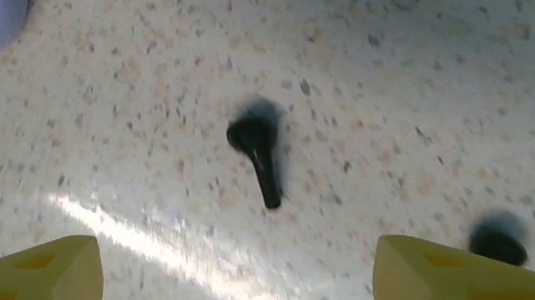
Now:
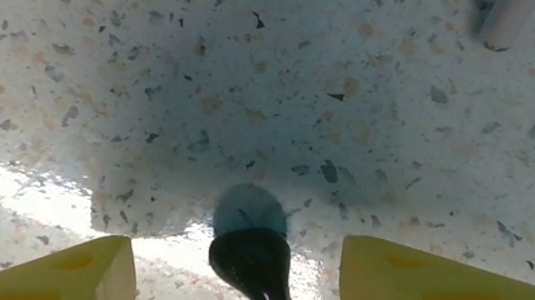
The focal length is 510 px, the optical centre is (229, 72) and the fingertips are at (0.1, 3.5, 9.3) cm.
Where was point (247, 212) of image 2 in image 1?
[252, 110]
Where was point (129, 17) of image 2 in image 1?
out of view
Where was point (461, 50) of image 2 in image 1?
[386, 11]
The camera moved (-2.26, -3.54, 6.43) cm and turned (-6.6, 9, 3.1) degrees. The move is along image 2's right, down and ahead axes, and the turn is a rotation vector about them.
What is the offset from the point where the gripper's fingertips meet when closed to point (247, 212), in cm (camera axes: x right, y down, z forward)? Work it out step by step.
In image 1: (252, 110)
Lens distortion: small
With the camera's turn undone = (252, 110) rotated by (6.6, -9, -3.1) degrees = (172, 52)
Disparity in y = 52 - 212 = -160 px
Pixels from centre = 52 - 72 = -20 px
Depth = (focal length × move down - pixels from centre × move ahead) / disparity = (510 × (-3.54) - (-20) × 6.43) / (-160) = (-1805.4 - (-128.6)) / (-160) = -1676.8 / (-160) = 10.5 cm
Right of the camera = (x - centre x) × depth / focal length = (247 - 229) × 10.5 / 510 = 0.4 cm
Down from the camera = (y - centre y) × depth / focal length = (212 - 72) × 10.5 / 510 = 2.9 cm
Offset = (right, down, depth) - fingertips = (0.4, 2.9, 10.5) - (0.1, 3.5, 9.3) = (0.3, -0.6, 1.2) cm
Would the fingertips close on that exact spot? maybe
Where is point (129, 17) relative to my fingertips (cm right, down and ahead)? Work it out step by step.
In image 1: out of view, so can't triangulate
Depth by eye ≈ 9.9 cm
Right of the camera = (x - centre x) × depth / focal length = (129 - 229) × 9.9 / 510 = -1.9 cm
Down from the camera = (y - centre y) × depth / focal length = (17 - 72) × 9.9 / 510 = -1.1 cm
Offset = (right, down, depth) - fingertips = (-1.9, -1.1, 9.9) - (0.1, 3.5, 9.3) = (-2.0, -4.6, 0.6) cm
Would the fingertips close on that exact spot? no
